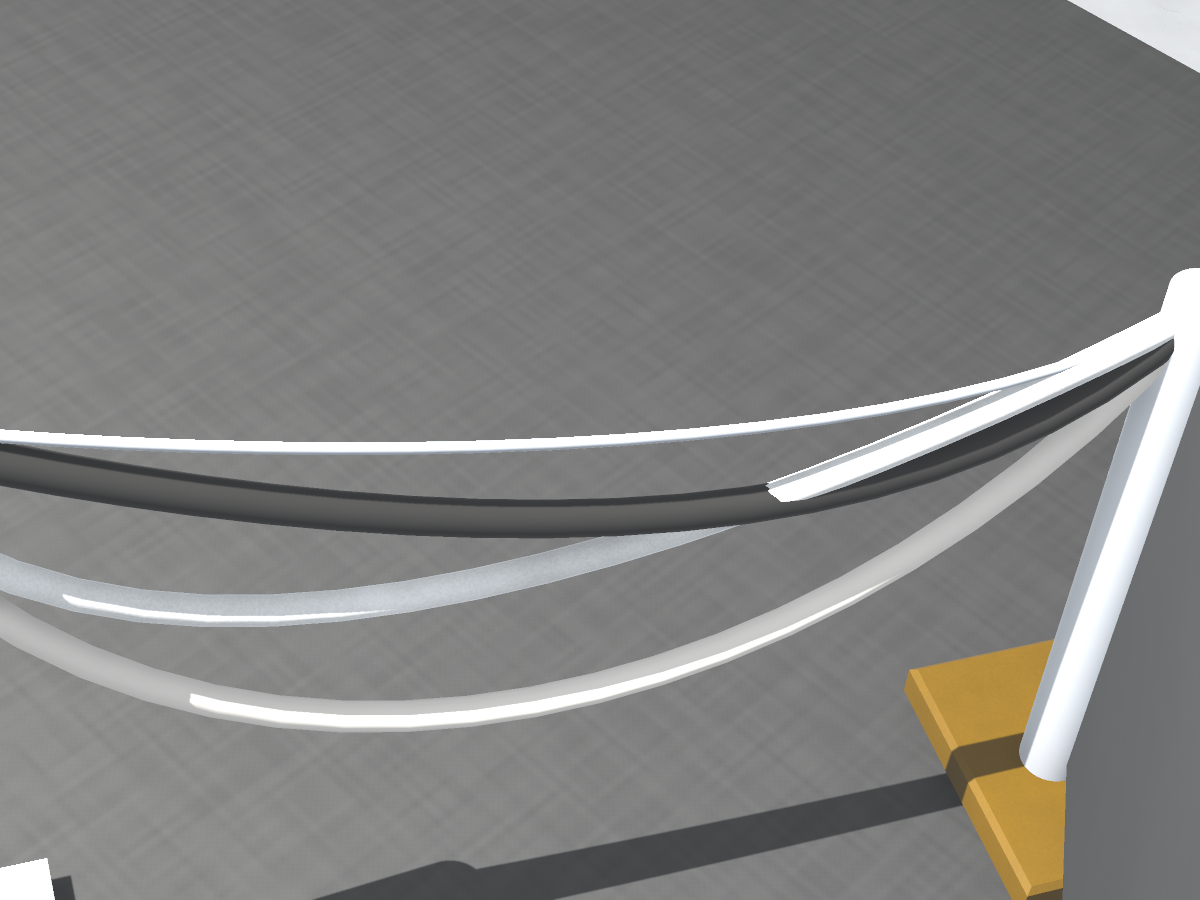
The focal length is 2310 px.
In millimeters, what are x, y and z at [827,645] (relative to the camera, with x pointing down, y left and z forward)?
(69, -80, 811)

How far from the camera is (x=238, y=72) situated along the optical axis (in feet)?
3.353

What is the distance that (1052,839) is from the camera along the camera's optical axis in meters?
0.741

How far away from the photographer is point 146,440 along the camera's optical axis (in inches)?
21.15

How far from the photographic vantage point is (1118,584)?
0.688 metres

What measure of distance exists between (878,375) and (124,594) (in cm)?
41.5

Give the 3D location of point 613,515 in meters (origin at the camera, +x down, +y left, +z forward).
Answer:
(0.017, -0.004, 0.604)

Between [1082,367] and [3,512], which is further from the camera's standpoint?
[3,512]

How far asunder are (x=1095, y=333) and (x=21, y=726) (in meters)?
0.452

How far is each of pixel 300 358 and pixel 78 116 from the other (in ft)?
0.592

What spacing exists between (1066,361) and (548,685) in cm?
17.0

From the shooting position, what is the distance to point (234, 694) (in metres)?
0.611

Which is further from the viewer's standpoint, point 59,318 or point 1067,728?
point 59,318

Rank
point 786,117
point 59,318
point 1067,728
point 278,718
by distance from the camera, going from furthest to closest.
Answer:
point 786,117
point 59,318
point 1067,728
point 278,718

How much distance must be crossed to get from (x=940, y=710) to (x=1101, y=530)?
0.119 metres

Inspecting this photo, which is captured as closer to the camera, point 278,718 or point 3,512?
point 278,718

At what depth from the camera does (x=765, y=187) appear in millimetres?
991

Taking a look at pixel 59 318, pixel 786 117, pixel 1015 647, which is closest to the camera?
pixel 1015 647

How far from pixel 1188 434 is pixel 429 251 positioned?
456 millimetres

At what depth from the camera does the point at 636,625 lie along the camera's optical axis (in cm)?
81.2

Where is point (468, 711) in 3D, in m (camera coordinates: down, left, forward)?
(0.073, 0.037, 0.644)

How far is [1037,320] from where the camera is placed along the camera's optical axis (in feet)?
3.090

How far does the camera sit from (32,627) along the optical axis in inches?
22.31
